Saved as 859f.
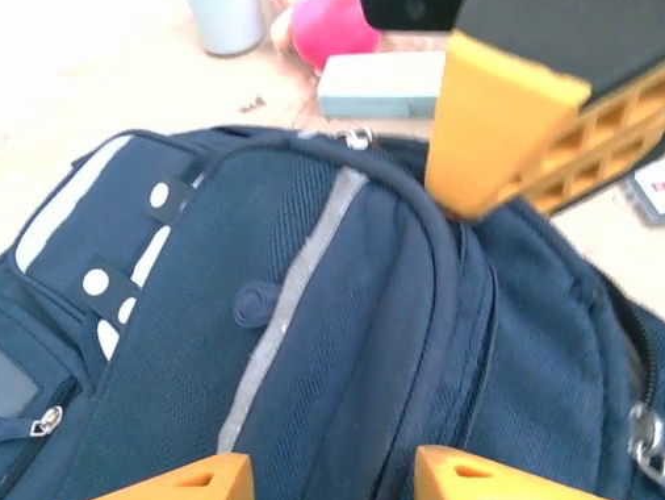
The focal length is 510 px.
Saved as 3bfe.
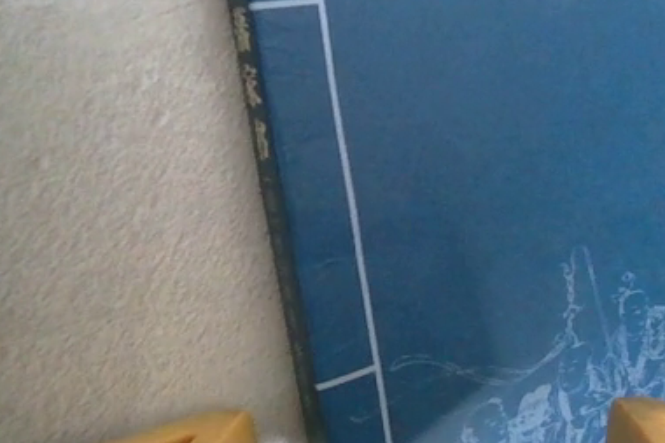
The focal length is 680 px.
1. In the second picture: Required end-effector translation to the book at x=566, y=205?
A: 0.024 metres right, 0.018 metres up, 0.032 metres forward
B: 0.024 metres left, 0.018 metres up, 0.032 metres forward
A
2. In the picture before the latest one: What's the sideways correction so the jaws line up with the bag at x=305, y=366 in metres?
0.006 metres left
